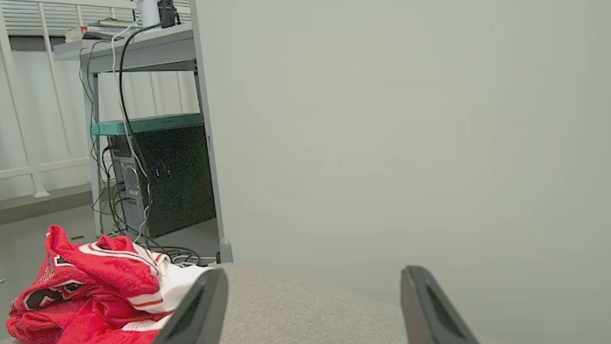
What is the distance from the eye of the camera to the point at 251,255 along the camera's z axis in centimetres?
106.6

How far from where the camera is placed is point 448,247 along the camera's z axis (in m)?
0.711

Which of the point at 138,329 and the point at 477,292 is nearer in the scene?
the point at 138,329

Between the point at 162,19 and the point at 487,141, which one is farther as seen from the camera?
the point at 162,19

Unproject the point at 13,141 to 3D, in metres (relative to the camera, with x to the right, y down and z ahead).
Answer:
(-1.494, -0.156, 2.240)

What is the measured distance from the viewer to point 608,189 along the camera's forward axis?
0.550 meters

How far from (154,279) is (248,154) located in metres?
0.613

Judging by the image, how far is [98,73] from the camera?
5.473 feet

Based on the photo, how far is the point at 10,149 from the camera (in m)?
2.236

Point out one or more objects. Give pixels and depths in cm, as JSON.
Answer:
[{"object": "garment", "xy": [93, 300], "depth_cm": 42.4}]

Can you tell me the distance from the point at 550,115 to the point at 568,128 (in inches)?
1.15

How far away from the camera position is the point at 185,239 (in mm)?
1774

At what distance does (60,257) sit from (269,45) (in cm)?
60.2

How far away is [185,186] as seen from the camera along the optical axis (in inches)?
75.86

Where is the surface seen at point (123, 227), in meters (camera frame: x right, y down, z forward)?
(-0.812, 0.247, 1.903)

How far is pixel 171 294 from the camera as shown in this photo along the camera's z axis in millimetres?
447

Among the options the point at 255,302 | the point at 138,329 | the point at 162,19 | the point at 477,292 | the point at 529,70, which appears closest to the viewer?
the point at 138,329

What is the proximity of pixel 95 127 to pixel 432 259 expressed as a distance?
1.418 meters
